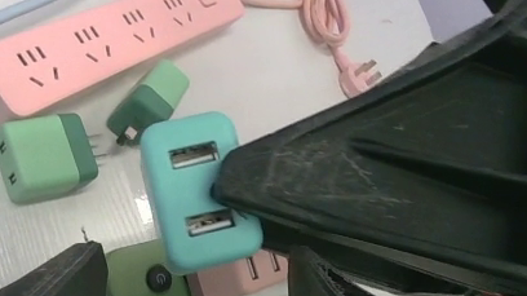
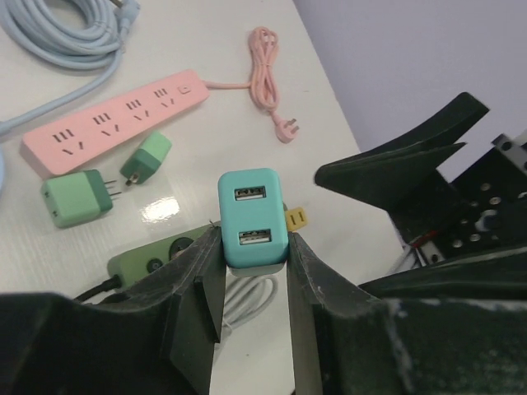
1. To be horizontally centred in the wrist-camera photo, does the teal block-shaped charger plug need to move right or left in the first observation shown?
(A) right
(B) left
A
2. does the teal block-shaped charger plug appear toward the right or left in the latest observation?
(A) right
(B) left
B
